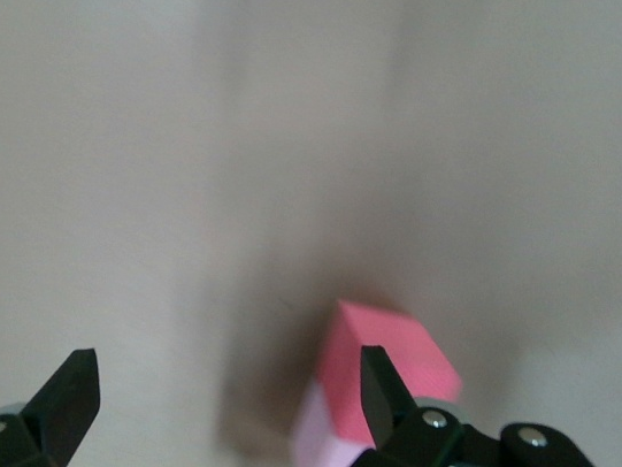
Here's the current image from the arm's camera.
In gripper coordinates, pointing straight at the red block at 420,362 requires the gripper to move down.
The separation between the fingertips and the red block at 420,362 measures 5.7 inches.
